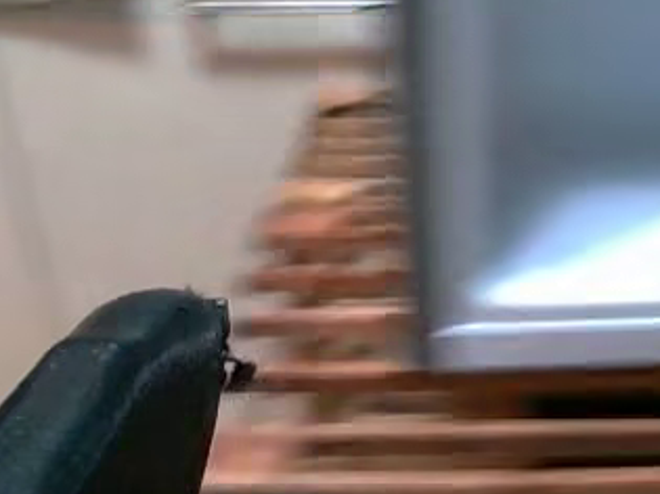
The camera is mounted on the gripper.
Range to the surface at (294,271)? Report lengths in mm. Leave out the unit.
478
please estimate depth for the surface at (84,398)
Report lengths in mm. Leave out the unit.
72
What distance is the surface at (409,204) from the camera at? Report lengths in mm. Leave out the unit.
337
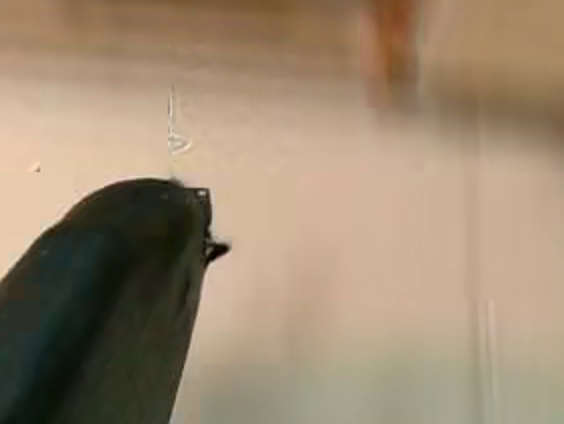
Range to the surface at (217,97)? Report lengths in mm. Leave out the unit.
822
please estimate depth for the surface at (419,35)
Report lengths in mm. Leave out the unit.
741
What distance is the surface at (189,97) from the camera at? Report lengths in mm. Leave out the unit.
826
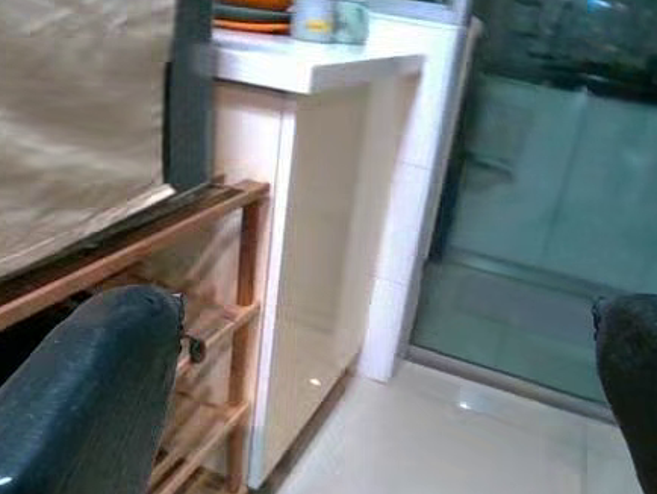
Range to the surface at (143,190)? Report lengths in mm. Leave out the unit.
579
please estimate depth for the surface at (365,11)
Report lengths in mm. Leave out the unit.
1148
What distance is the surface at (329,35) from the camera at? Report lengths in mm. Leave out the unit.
1094
